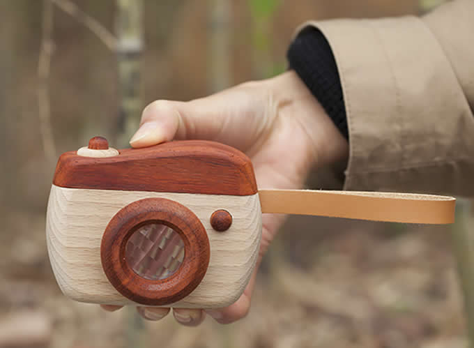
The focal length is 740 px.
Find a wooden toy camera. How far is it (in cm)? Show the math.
Pixel: (182, 220)
Endpoints: (46, 231), (453, 203)
Apparent size = √((453 - 46)² + (231 - 203)²) = 408 px
Actual size ≈ 18.0 cm
Distance from the camera = focal length · actual size / apparent size = 740 · 18.0 / 408 = 32.6 cm
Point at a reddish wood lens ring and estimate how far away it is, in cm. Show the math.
Pixel: (159, 286)
Endpoints: (102, 244), (208, 259)
Apparent size = √((208 - 102)² + (259 - 244)²) = 107 px
Actual size ≈ 4.7 cm
Distance from the camera = focal length · actual size / apparent size = 740 · 4.7 / 107 = 32.5 cm
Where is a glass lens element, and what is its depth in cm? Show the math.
Pixel: (155, 251)
Endpoints: (125, 256), (183, 247)
Apparent size = √((183 - 125)² + (256 - 247)²) = 59 px
Actual size ≈ 2.7 cm
Distance from the camera = focal length · actual size / apparent size = 740 · 2.7 / 59 = 33.9 cm
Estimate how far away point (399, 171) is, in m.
0.399
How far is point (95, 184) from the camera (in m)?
0.323
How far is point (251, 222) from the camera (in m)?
0.328
